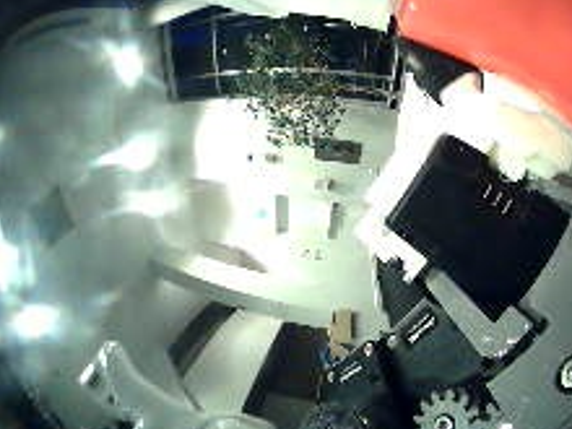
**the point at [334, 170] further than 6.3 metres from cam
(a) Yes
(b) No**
(b) No

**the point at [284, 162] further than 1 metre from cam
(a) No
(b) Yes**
(b) Yes

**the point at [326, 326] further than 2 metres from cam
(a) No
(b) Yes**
(b) Yes

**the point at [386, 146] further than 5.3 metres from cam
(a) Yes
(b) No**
(b) No

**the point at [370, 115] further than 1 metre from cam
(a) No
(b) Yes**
(b) Yes

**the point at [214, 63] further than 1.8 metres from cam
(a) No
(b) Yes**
(b) Yes

